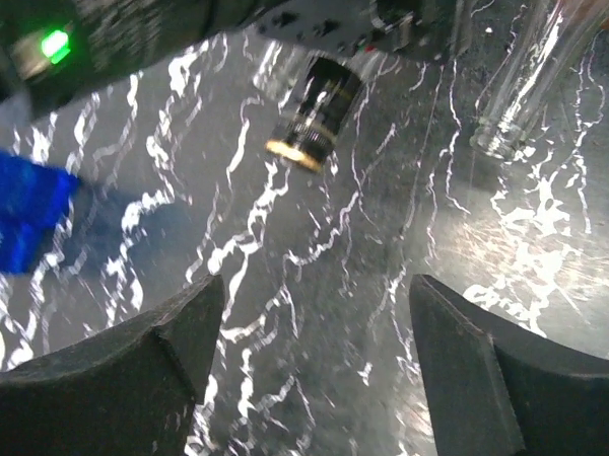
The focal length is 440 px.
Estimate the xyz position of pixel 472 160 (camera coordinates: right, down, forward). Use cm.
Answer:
(12.7, -5.1, 32.7)

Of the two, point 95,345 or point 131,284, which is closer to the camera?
point 95,345

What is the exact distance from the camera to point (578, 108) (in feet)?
1.005

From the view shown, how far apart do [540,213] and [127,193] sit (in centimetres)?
36.8

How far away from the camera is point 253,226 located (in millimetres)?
384

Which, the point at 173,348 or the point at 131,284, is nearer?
the point at 173,348

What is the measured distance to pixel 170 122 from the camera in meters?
0.435

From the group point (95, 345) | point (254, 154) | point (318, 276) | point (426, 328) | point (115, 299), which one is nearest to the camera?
point (95, 345)

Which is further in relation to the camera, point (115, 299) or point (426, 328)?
point (115, 299)

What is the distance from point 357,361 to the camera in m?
0.334

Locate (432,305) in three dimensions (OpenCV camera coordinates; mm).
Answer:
(35, 21, 117)

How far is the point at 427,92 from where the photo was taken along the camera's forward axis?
34.7cm

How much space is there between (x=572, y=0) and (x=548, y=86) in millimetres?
47

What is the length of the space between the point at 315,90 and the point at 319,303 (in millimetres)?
200

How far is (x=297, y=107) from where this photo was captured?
7.53 inches

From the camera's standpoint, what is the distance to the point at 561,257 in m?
0.295

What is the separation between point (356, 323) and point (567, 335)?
0.479 feet

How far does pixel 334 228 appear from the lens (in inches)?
14.07

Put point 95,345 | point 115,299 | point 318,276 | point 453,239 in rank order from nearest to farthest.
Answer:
1. point 95,345
2. point 453,239
3. point 318,276
4. point 115,299

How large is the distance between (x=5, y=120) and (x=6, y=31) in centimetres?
53.8

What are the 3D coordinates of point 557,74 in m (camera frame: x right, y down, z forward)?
(0.148, -0.090, 0.250)

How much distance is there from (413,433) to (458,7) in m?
0.280

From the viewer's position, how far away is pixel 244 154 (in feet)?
1.308
